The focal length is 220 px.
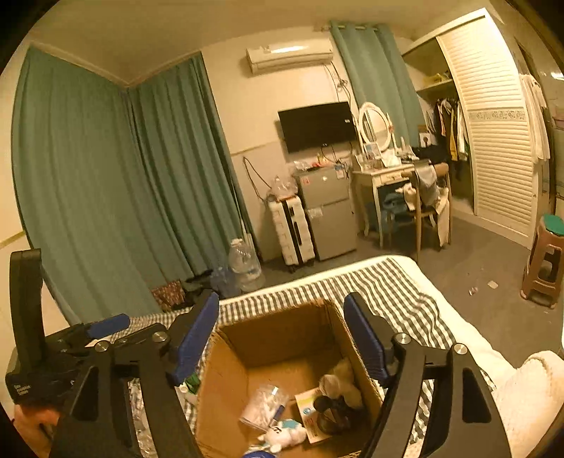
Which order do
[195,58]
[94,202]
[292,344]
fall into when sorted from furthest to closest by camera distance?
[195,58] > [94,202] > [292,344]

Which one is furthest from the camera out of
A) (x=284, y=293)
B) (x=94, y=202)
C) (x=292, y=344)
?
(x=94, y=202)

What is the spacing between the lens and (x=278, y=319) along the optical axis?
37.9cm

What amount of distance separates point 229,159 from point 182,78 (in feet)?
3.708

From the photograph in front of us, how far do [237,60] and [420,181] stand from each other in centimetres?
207.3

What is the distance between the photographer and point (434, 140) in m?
1.938

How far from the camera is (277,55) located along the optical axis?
5.086 feet

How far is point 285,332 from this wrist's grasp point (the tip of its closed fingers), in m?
0.301

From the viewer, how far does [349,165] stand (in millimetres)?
2049

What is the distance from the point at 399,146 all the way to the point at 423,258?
49.79 inches

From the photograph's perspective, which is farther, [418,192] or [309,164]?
[309,164]

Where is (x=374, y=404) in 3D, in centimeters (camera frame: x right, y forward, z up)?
(11.4, 18.7, -20.5)

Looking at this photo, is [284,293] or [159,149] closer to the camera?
[284,293]

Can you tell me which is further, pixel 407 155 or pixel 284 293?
pixel 407 155

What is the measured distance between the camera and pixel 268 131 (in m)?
1.952

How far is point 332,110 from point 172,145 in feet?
5.502

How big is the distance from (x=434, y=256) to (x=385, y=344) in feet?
6.010

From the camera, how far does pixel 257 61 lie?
61.56 inches

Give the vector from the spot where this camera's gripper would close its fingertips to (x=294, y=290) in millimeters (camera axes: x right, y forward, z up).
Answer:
(39, 505, -124)

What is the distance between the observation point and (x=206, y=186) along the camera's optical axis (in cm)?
210.1

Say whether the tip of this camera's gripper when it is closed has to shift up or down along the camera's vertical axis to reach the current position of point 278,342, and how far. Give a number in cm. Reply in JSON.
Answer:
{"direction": "down", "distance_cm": 17.5}

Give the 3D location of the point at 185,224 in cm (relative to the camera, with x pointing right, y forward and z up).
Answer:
(-103.4, 220.7, 12.2)

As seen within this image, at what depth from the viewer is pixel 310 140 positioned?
76.67 inches

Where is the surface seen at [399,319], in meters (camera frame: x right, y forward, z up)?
(0.271, 0.424, -0.192)

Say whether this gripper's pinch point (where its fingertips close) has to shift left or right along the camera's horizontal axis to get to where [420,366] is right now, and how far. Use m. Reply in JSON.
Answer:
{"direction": "right", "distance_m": 0.050}

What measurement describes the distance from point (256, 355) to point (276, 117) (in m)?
2.061

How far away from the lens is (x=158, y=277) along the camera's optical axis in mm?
1807
